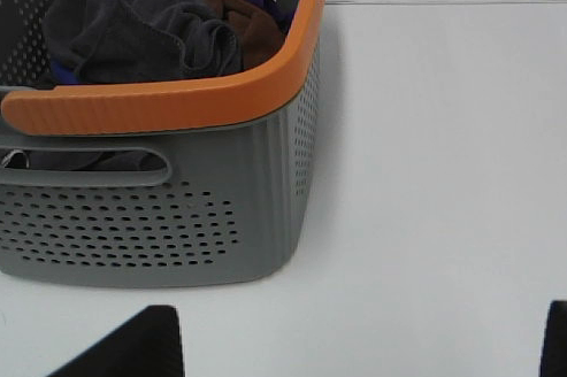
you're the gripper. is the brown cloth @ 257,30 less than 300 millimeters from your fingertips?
No.
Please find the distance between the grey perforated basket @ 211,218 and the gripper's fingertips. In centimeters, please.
25.6
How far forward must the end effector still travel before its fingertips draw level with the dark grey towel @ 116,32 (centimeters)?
36.7
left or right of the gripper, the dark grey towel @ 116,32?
left
